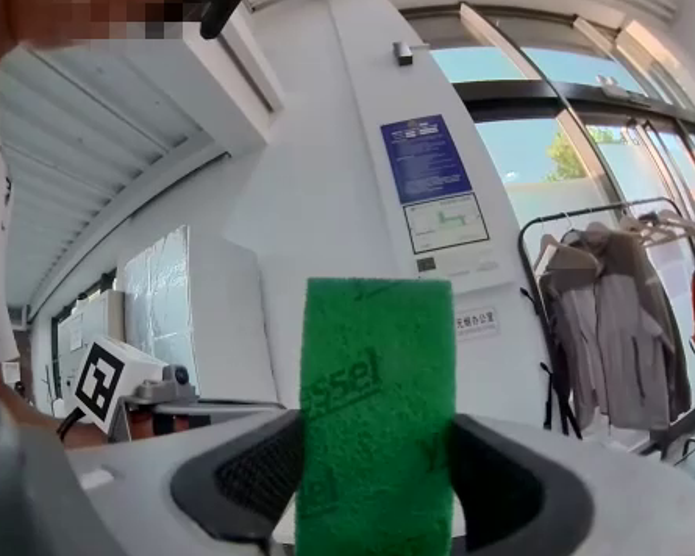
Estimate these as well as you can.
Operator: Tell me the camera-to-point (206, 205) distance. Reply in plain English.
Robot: In this image, the depth of point (206, 205) is roughly 129.0 centimeters.
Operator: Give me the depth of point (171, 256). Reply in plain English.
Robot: Measured from the camera, point (171, 256) is 70.8 centimeters away.
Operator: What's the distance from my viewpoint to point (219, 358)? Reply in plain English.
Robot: From the lens, point (219, 358) is about 70.0 centimeters away.
